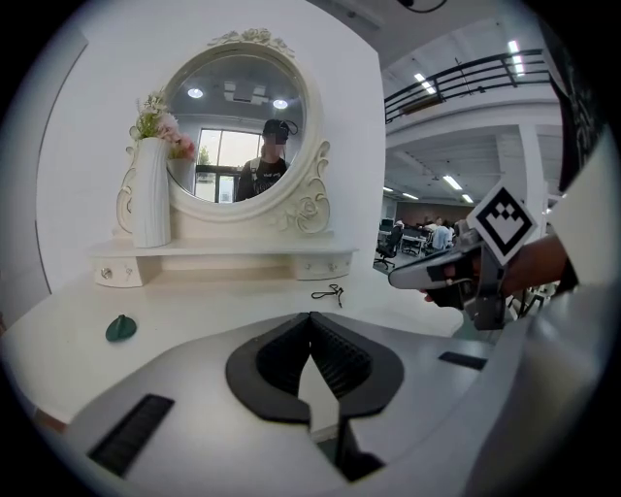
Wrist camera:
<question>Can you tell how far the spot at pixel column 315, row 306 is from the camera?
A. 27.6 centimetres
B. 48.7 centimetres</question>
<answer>A. 27.6 centimetres</answer>
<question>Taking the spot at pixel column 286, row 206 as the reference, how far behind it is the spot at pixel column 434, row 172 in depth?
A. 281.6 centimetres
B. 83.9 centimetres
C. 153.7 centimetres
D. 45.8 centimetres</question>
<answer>A. 281.6 centimetres</answer>
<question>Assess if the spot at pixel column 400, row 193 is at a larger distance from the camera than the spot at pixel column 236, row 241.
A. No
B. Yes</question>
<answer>B. Yes</answer>
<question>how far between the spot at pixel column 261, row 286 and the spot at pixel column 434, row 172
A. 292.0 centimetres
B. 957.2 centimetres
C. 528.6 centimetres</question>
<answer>C. 528.6 centimetres</answer>
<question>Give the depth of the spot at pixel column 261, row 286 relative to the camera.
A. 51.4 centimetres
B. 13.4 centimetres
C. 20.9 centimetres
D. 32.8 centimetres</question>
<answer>D. 32.8 centimetres</answer>
